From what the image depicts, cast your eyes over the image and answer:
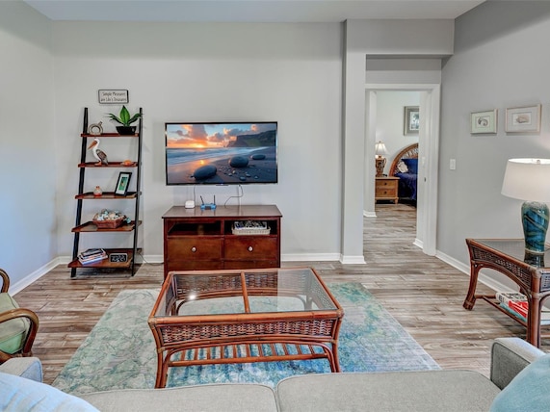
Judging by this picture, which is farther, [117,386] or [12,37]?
[12,37]

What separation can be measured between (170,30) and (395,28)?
2.39 m

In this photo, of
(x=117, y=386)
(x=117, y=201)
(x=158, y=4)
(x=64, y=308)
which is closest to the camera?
(x=117, y=386)

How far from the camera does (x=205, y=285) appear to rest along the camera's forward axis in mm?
2568

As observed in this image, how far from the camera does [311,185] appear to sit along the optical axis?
4438 mm

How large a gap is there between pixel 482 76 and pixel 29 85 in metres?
4.29

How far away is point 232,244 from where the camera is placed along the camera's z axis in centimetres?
372

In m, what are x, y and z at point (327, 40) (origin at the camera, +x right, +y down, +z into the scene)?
(0.57, -1.80, 4.27)

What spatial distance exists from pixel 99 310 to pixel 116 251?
1.16m

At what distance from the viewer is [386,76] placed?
14.7 ft

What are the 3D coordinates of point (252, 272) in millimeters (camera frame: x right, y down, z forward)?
(-152, 456, 2658)

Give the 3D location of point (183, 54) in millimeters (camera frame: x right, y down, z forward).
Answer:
(-982, -1625, 4153)

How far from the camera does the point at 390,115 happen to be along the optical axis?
961 cm

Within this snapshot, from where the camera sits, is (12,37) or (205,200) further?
(205,200)

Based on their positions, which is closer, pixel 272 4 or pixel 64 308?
pixel 64 308

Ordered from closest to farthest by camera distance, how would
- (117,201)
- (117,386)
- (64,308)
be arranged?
(117,386) < (64,308) < (117,201)

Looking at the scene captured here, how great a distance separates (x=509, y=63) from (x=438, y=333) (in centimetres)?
237

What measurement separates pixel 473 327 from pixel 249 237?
1959mm

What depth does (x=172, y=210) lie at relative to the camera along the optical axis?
157 inches

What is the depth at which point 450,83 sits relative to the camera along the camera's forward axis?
14.2 ft

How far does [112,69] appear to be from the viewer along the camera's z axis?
4108 mm

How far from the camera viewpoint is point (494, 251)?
9.12ft

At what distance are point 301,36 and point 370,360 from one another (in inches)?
132
